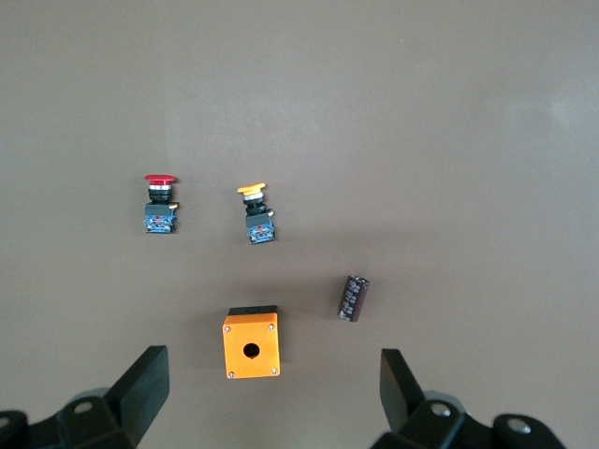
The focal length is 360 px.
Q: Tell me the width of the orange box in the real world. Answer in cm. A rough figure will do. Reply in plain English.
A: About 7cm across.
